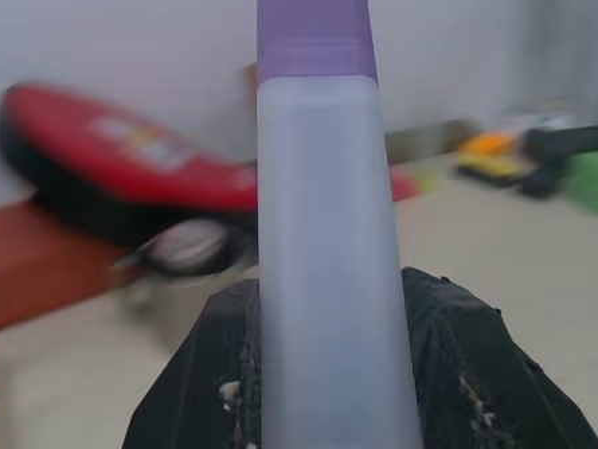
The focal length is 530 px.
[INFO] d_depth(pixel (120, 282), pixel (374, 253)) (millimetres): 294
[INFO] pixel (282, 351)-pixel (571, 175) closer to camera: pixel (282, 351)
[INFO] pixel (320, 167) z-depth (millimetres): 103
